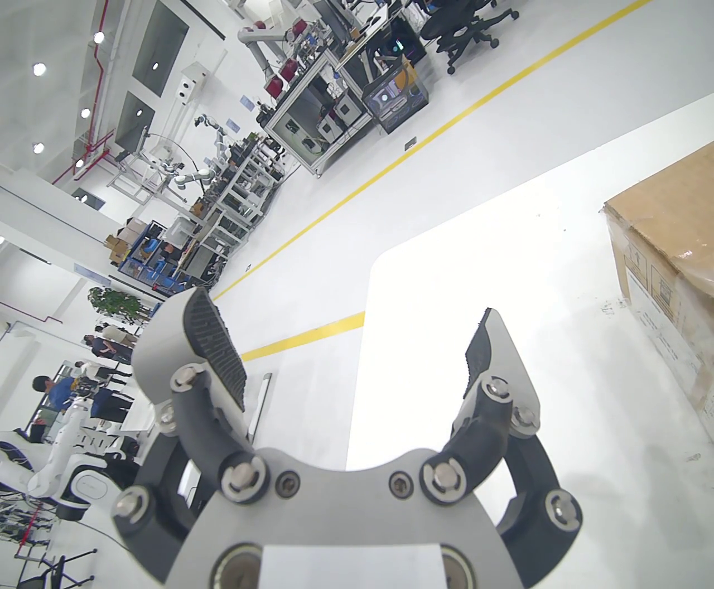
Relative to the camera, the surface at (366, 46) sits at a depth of 8ft.
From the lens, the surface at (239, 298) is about 11ft away.
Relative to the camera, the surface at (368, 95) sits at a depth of 8ft.
